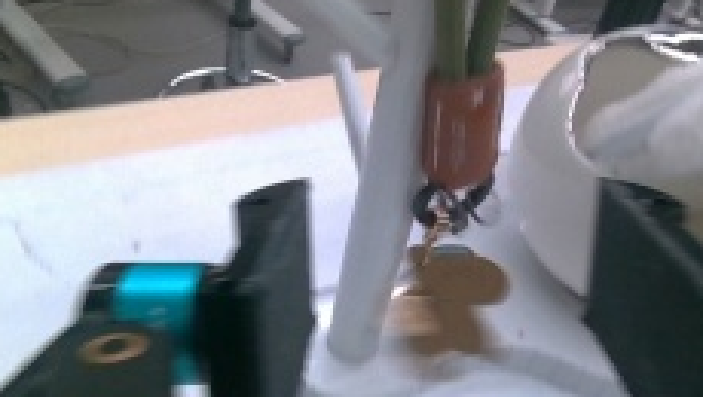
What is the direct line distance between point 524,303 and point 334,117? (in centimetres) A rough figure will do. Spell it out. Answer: eighteen centimetres
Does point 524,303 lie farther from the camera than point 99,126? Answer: nope
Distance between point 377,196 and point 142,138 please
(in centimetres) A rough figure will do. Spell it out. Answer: twenty centimetres
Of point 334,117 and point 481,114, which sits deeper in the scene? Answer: point 334,117
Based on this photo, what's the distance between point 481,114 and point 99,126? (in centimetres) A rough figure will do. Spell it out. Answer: twenty-five centimetres
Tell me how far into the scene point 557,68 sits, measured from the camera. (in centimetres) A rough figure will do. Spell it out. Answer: twenty-eight centimetres
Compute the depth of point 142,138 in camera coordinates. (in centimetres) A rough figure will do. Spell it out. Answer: thirty-six centimetres
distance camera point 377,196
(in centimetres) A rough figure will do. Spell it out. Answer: twenty-one centimetres
